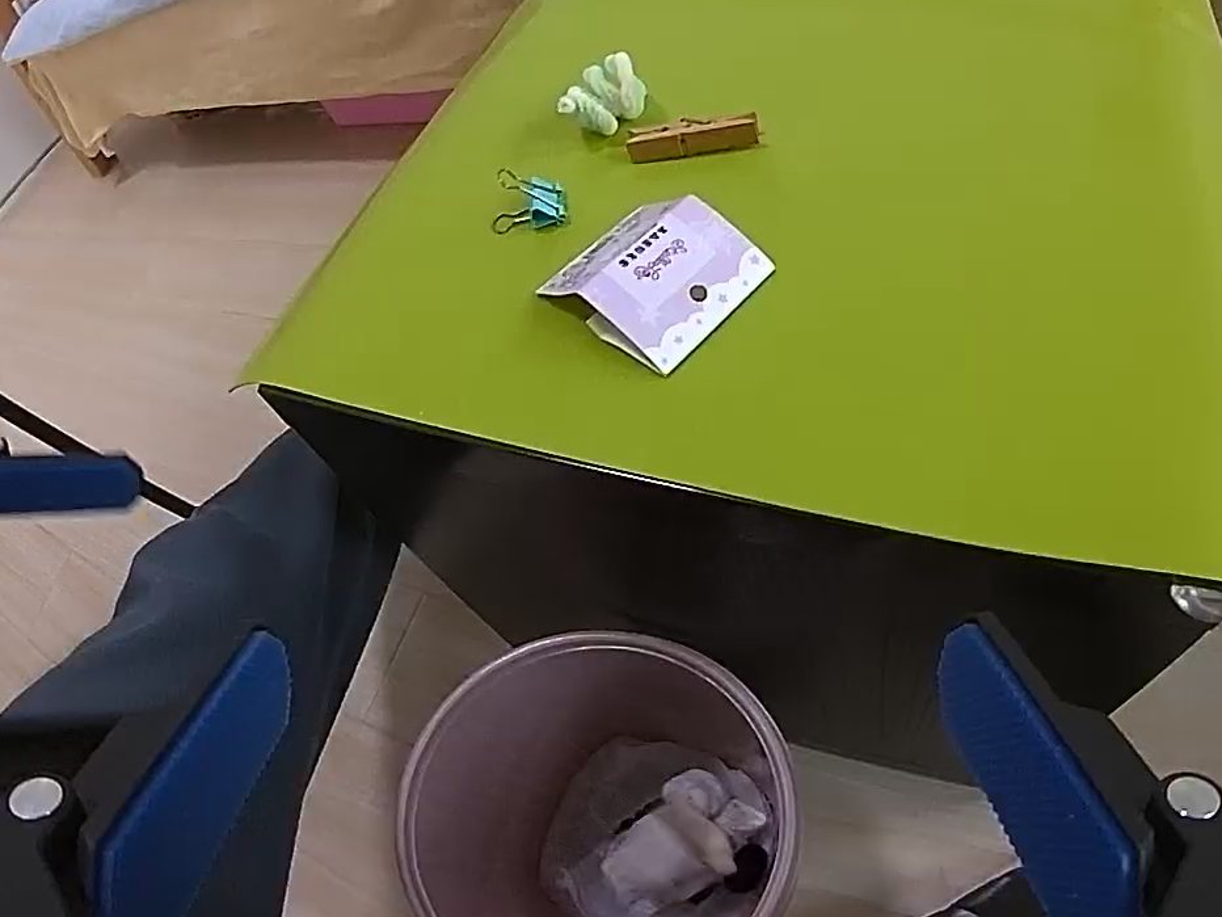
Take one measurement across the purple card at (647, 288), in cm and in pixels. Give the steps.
Physical span ≈ 6.7 cm
Opposite edges: (600, 336), (721, 215)
Span in the image = sqrt((721 - 600)^2 + (336 - 215)^2) = 171 px
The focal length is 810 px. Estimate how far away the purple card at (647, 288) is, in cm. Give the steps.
Depth = focal length * physical span / span in the image = 810 * 6.7 / 171 = 31.7 cm
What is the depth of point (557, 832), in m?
0.521
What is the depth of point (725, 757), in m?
0.513
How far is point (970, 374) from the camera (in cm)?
25.4
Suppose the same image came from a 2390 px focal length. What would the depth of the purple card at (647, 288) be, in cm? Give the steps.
Depth = focal length * physical span / span in the image = 2390 * 6.7 / 171 = 93.6 cm
